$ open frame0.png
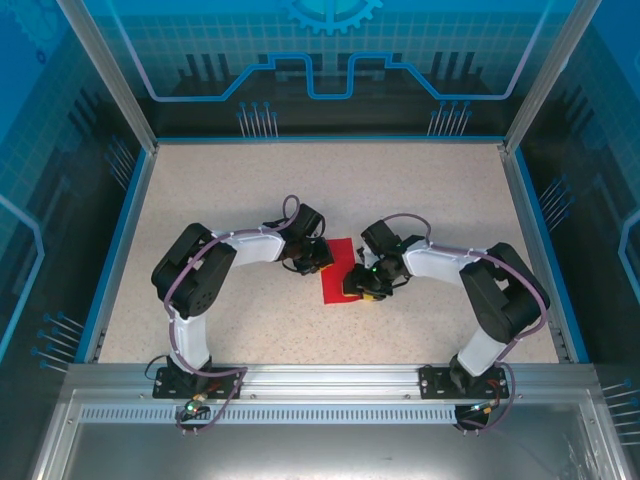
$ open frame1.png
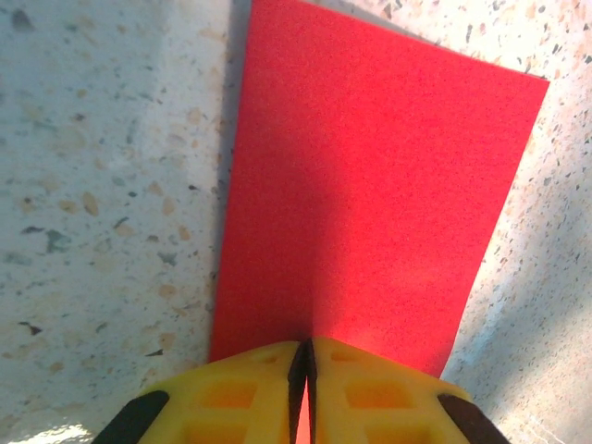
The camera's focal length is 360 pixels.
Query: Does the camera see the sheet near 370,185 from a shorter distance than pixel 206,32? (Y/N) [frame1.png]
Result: N.
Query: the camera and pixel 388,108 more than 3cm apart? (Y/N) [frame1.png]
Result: Y.
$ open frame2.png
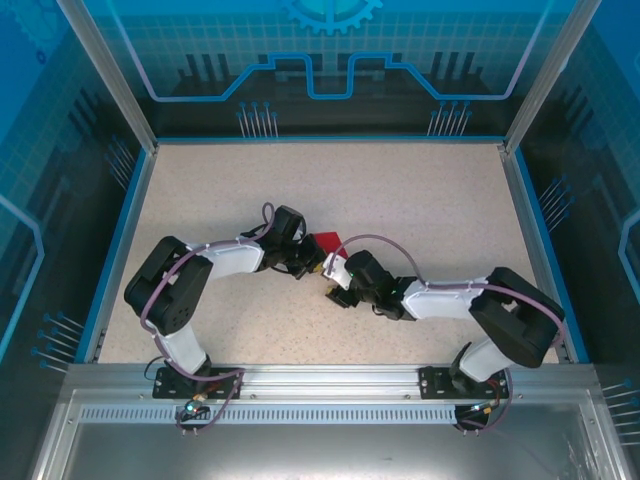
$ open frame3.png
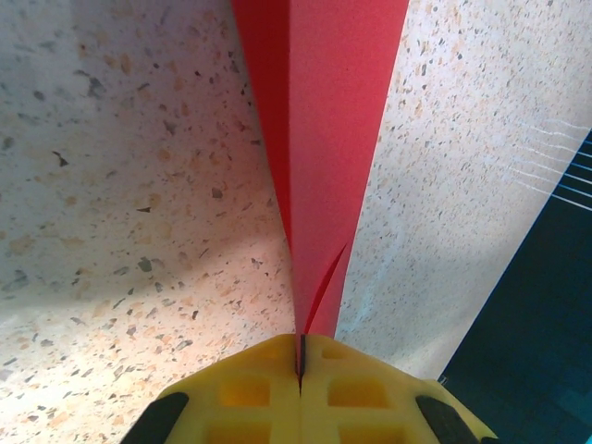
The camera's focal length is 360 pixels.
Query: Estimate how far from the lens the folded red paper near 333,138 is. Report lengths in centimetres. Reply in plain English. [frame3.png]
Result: Roughly 11.7cm.
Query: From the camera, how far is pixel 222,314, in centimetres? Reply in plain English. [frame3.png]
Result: That's 12.5cm.
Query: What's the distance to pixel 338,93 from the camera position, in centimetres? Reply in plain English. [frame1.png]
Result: Around 6.8cm.
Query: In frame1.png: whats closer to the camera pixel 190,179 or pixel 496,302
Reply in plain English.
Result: Going with pixel 190,179.
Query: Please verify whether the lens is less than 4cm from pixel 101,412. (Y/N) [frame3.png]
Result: N.
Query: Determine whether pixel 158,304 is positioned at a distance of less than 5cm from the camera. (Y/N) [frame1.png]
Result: N.
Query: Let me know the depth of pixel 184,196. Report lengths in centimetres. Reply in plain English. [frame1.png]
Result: Maybe 6.1cm.
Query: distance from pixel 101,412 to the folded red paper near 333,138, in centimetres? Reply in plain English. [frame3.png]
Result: Around 11.0cm, point to point.
